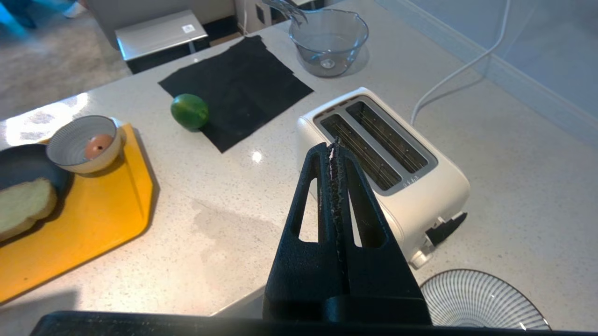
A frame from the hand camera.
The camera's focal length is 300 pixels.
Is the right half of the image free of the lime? Yes.
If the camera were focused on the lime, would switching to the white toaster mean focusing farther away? No.
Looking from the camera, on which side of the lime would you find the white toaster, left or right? Right.
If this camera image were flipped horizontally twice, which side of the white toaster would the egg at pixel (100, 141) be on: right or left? Left.
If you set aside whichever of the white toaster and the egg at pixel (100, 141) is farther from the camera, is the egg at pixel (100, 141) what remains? No.
